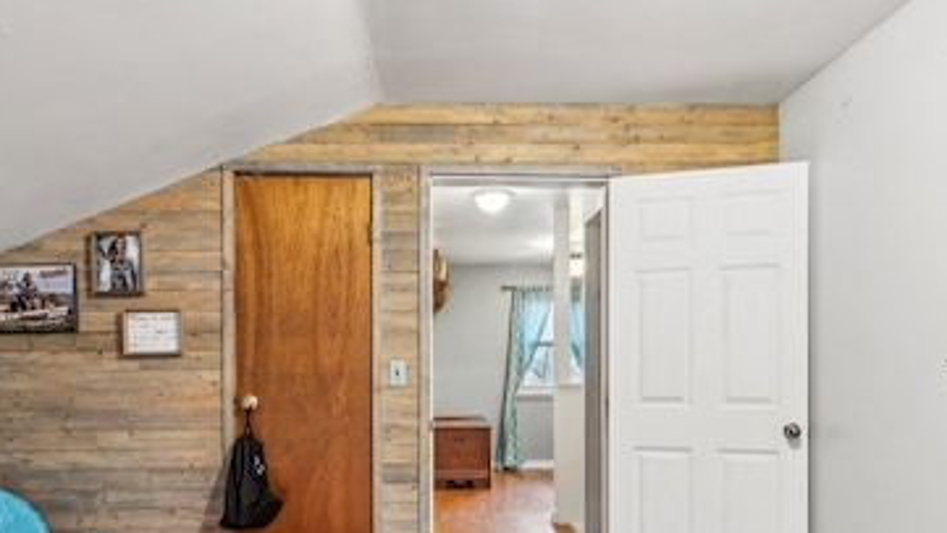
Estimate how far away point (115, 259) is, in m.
3.068
